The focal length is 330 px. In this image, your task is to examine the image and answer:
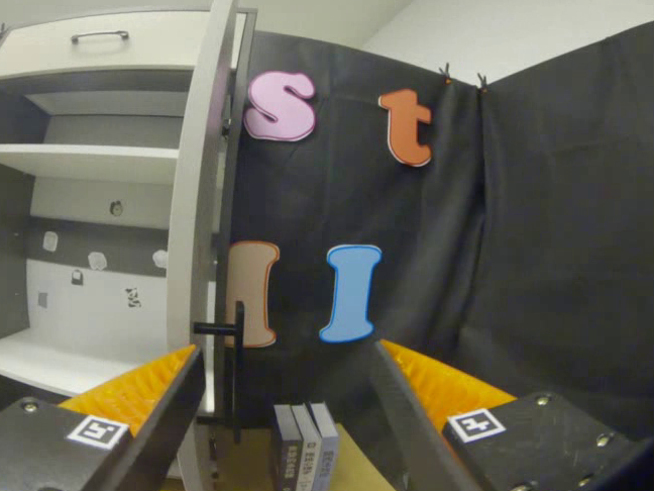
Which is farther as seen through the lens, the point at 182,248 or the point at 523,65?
the point at 523,65

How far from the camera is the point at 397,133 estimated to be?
0.83m

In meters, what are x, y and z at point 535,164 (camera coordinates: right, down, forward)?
(0.589, -0.232, 0.736)

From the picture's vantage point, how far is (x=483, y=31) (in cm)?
88.9

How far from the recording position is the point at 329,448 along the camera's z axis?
0.48m

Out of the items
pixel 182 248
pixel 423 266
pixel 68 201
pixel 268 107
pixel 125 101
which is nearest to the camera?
pixel 182 248

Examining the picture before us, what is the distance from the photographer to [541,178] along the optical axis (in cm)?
72.0

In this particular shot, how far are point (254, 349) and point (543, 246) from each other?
0.79 meters

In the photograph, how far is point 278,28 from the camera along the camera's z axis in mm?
1501

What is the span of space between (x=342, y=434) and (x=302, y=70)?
1181 mm

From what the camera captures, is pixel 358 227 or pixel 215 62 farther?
pixel 358 227

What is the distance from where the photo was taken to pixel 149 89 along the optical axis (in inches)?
17.39

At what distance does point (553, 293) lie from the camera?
2.175 ft

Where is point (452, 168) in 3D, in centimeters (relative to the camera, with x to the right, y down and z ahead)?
(37.1, -24.3, 86.2)

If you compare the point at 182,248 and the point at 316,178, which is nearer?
the point at 182,248

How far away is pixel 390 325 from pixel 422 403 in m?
0.78

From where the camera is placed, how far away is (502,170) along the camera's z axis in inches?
32.71

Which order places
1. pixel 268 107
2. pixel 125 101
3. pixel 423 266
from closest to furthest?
pixel 125 101
pixel 268 107
pixel 423 266

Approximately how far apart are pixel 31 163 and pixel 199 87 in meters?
0.49

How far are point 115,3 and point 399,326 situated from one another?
2195 mm

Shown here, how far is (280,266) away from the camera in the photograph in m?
0.76

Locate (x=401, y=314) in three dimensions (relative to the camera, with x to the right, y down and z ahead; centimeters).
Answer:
(20.4, 21.4, 84.4)

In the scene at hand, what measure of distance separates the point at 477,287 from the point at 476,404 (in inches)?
34.41
